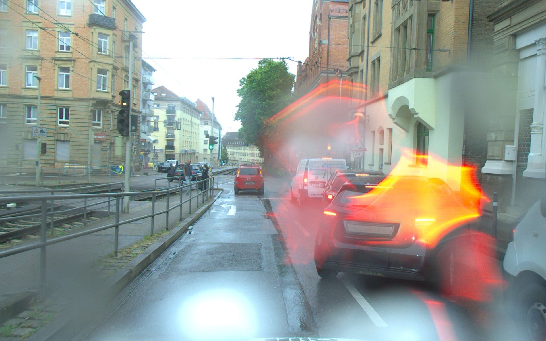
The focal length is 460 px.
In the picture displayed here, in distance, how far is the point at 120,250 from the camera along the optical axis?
23.2 ft

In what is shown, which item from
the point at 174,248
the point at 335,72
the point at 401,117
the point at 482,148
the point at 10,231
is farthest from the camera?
the point at 335,72

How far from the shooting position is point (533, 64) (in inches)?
468

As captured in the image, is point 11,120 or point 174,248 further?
point 11,120

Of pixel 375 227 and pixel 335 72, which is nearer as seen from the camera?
pixel 375 227

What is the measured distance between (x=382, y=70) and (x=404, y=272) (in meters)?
21.6

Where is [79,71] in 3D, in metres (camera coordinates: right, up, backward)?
(-20.49, 9.51, -47.47)

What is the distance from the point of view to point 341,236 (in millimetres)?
5799

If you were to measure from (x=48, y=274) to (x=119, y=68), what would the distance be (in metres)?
51.3

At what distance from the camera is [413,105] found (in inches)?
697

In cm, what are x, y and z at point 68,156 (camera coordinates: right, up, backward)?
(-2186, 112, -4807)

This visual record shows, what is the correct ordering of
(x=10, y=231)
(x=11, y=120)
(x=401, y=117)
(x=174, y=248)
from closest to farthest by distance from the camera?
(x=174, y=248) < (x=10, y=231) < (x=401, y=117) < (x=11, y=120)

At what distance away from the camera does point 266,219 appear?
13287mm

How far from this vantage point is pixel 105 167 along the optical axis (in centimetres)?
4673

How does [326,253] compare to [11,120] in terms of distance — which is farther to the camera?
[11,120]

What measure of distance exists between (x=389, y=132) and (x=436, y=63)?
6892mm

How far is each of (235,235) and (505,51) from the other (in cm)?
883

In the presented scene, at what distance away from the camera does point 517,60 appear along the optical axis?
486 inches

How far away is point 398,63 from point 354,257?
16183 mm

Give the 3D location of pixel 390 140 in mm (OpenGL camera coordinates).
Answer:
(5931, 1361, -24188)

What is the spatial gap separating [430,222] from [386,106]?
19.8 m

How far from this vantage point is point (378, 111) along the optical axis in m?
26.1

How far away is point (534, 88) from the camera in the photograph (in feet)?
38.8
